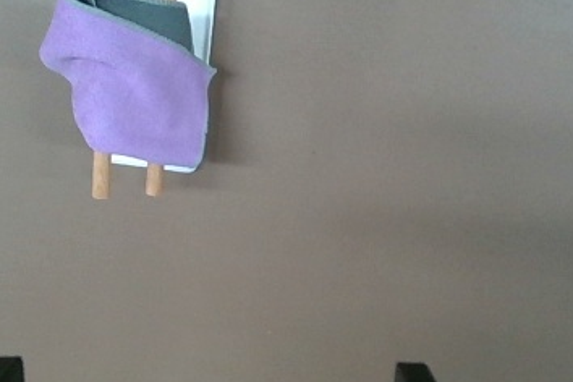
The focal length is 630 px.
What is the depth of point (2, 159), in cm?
64.8
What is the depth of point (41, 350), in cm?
69.2
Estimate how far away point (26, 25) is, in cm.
61.6
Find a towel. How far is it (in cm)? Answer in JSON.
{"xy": [136, 76], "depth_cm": 48.8}
